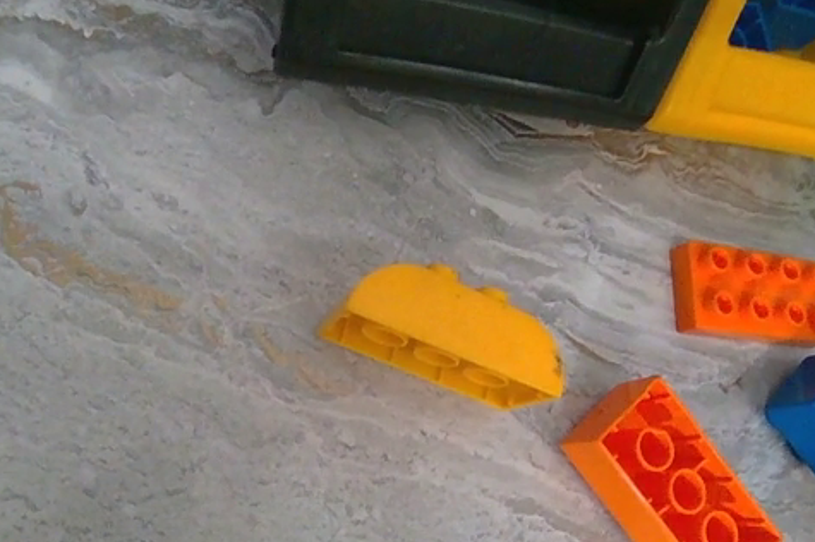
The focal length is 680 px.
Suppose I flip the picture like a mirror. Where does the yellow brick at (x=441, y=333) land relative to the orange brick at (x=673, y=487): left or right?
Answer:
right
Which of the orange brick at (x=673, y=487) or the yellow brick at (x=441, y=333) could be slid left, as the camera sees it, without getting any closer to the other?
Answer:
the yellow brick
